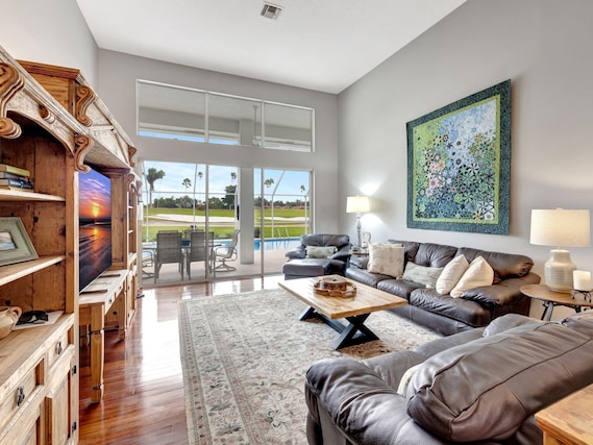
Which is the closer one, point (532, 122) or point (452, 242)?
point (532, 122)

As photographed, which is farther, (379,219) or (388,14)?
(379,219)

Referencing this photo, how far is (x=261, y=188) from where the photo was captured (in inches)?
236

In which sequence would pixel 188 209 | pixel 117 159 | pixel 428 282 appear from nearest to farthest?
pixel 117 159 < pixel 428 282 < pixel 188 209

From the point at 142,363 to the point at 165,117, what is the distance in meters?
4.32

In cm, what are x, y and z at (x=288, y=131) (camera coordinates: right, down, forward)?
(-18, -197, 626)

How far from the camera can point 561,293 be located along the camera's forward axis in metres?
2.33

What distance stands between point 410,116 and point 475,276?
2.78 metres

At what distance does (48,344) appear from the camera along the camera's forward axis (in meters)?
1.24

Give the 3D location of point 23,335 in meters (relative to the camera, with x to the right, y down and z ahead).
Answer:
(-1.17, 0.48, 1.26)

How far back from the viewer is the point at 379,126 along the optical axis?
5220 millimetres

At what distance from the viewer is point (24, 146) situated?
1465 millimetres

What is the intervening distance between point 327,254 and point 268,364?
2.92 m

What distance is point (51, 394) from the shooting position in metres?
1.29

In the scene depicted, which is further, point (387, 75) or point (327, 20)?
point (387, 75)

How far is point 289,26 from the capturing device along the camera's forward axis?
4.09m

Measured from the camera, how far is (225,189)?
18.8 ft

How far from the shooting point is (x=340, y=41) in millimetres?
4449

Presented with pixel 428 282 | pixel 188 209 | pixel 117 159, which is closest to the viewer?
pixel 117 159

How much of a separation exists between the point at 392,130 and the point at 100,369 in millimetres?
4917

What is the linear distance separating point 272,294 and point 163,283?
2134 millimetres

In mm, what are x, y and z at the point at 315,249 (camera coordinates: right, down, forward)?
(346, 491, 5237)

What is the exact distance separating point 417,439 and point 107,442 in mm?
1784
